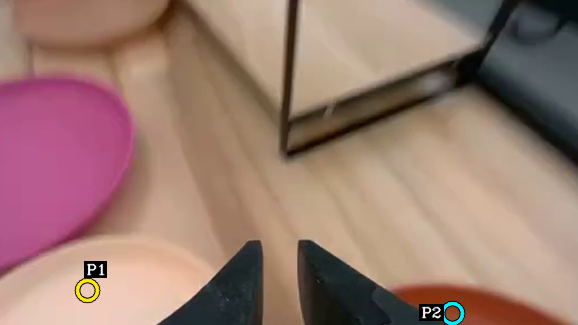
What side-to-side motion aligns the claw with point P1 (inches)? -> Left: 4.5 inches
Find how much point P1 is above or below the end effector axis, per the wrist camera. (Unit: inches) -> Down: 3.3 inches
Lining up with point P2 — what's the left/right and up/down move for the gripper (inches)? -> Right: 4.2 inches and down: 3.2 inches
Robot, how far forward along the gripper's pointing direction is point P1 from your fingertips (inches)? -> 3.9 inches
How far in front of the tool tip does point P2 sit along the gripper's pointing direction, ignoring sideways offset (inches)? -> 2.9 inches
